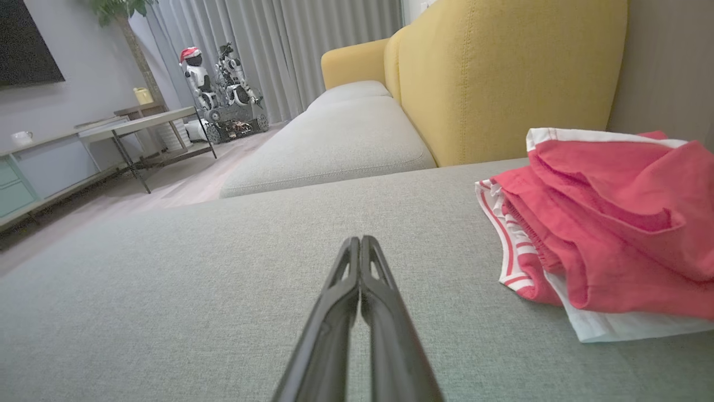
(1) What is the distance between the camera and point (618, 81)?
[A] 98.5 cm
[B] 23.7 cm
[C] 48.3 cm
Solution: C
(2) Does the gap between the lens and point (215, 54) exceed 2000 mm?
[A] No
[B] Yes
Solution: B
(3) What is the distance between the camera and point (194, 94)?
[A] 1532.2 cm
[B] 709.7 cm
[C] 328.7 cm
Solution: C
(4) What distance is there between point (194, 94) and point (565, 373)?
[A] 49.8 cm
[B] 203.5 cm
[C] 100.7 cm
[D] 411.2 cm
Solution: D
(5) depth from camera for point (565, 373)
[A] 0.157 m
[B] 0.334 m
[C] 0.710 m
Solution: A
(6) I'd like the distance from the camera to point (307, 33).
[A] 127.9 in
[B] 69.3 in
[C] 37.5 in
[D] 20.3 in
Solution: A
